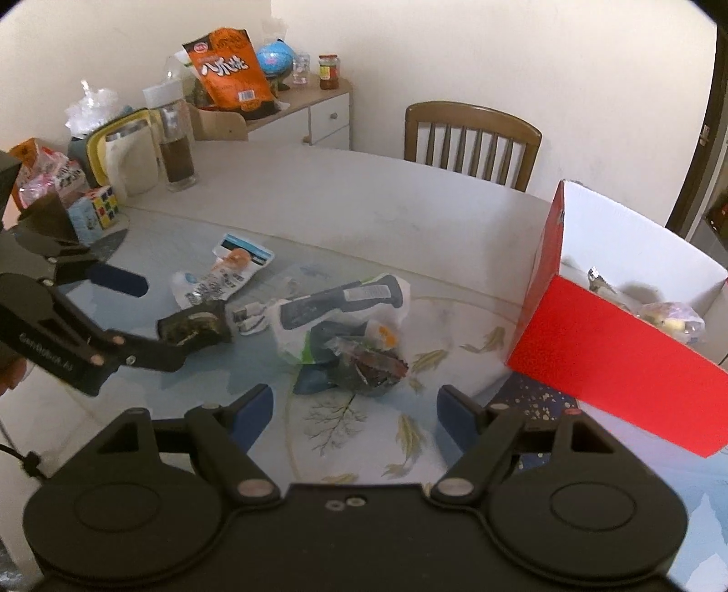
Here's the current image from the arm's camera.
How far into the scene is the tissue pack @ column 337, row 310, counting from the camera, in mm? 232
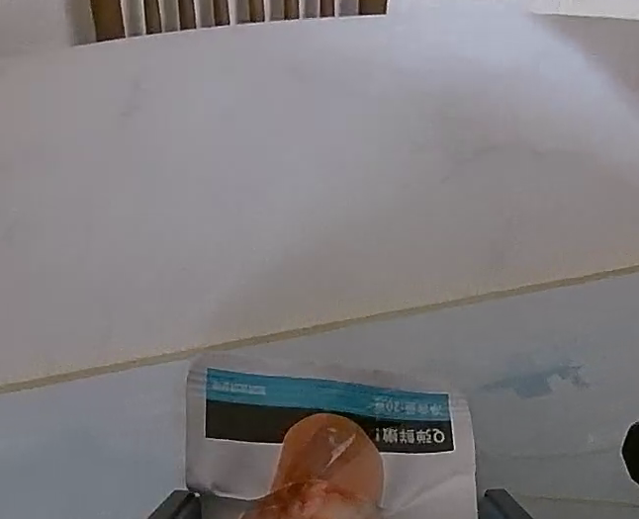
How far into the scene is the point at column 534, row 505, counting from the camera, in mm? 187
